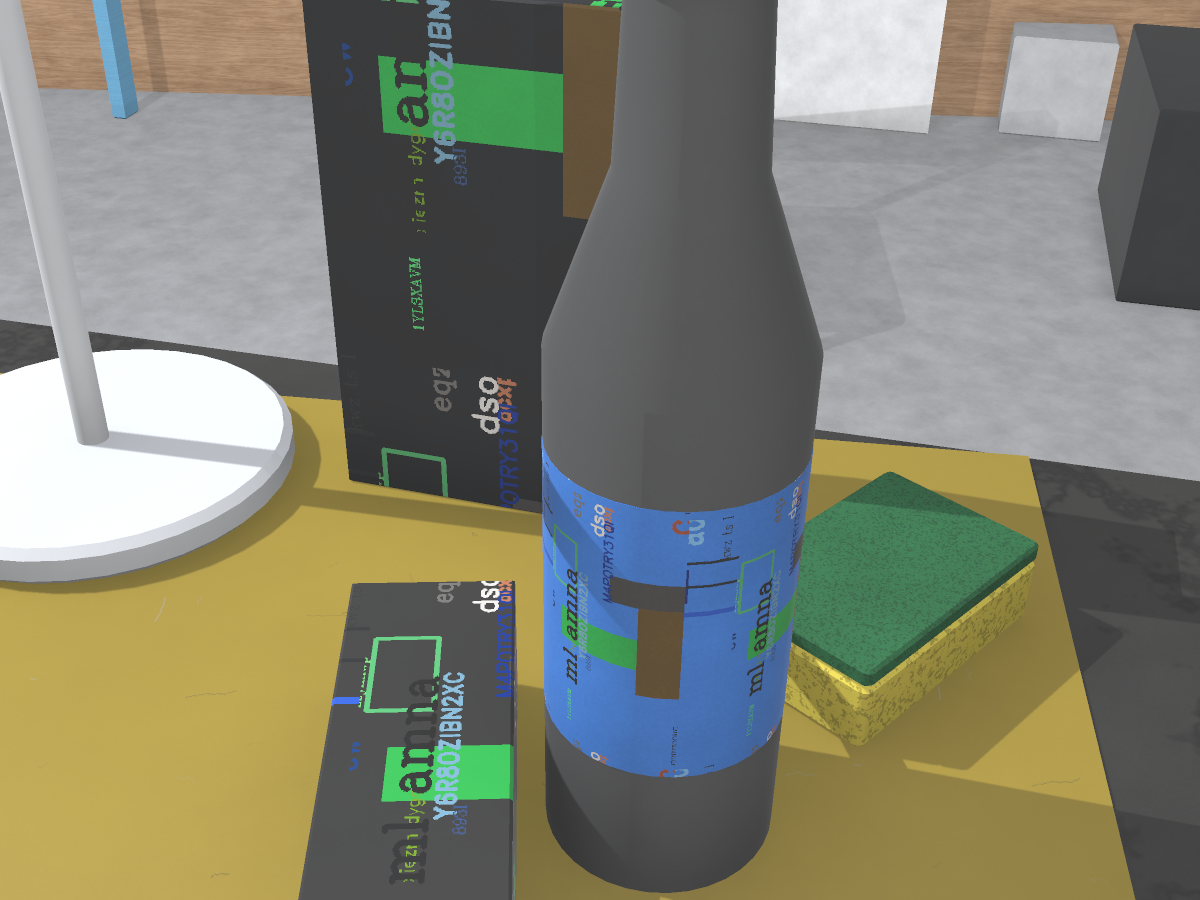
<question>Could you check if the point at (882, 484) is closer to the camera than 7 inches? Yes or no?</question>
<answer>No.</answer>
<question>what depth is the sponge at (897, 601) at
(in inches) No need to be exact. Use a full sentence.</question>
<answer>The camera's distance to the sponge at (897, 601) comes out to 16 inches.</answer>
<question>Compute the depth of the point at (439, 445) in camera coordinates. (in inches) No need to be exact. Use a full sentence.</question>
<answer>The estimated depth of the point at (439, 445) from the camera is 19 inches.</answer>
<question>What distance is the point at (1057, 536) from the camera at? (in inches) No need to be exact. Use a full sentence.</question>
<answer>The z-distance from the camera to the point at (1057, 536) is 19 inches.</answer>
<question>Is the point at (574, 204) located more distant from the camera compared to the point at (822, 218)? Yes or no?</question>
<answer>No.</answer>
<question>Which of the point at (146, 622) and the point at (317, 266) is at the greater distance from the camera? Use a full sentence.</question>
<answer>Given the point at (146, 622) and the point at (317, 266), the farther one from the lens is the point at (317, 266).</answer>
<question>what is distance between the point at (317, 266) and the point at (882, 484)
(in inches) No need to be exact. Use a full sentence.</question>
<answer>The distance separating the point at (317, 266) and the point at (882, 484) is roughly 83 inches.</answer>
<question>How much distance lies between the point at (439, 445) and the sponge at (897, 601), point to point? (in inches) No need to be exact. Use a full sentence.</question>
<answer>The distance of the point at (439, 445) from the sponge at (897, 601) is about 7 inches.</answer>
